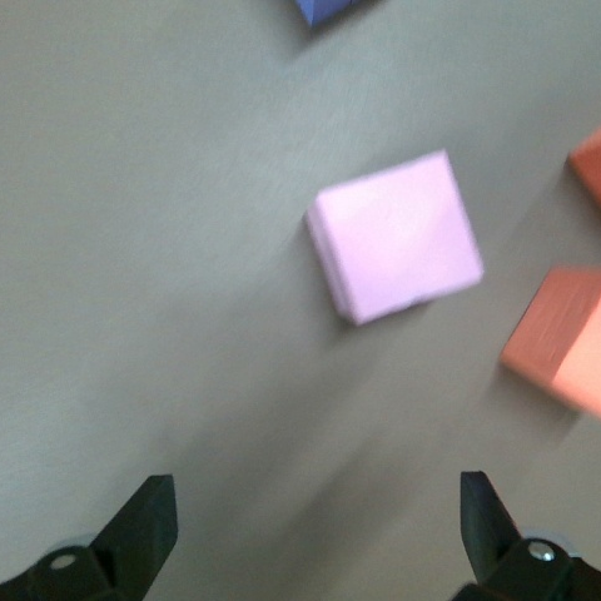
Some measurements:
Operator: Scanning the image left to right, which of the orange block at (596, 338) or the purple block at (391, 231) would the arm reach last?
Robot: the orange block
Operator: If the photo were read like a map with north at the top, which of the purple block at (391, 231) or the orange block at (596, 338) would be further south?
Robot: the orange block
Operator: Would pulling the orange block at (596, 338) toward the purple block at (391, 231) mean dragging it to the right in the image?
Robot: no
